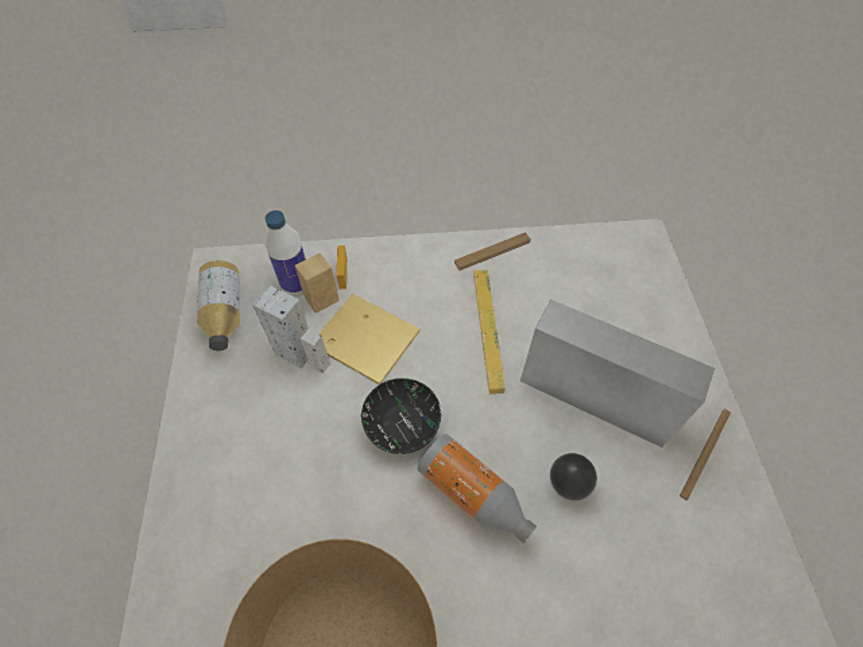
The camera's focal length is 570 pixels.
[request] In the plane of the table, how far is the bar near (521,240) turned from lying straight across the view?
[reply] ~26°
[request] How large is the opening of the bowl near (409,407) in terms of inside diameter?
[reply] ~119 mm
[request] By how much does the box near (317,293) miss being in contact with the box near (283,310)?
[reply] ~61 mm
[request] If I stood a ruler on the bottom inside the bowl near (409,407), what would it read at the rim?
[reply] ~37 mm
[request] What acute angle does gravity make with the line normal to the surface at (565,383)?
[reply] ~90°
